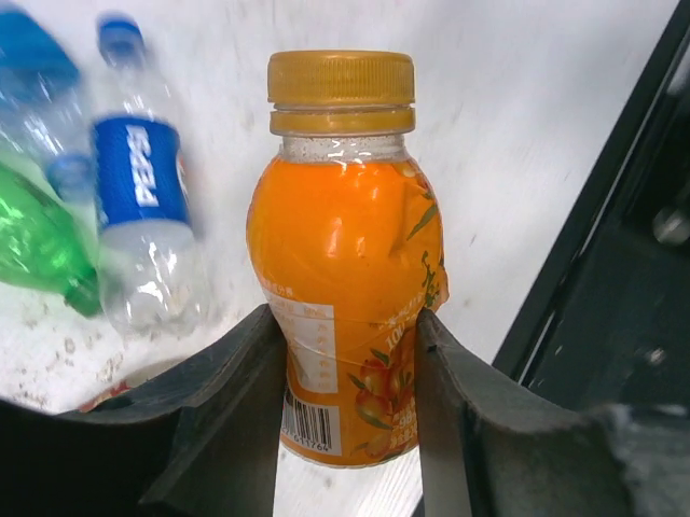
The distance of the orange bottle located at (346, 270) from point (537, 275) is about 28 centimeters.
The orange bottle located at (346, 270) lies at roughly 11 centimeters from the camera.
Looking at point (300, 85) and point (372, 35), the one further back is point (372, 35).
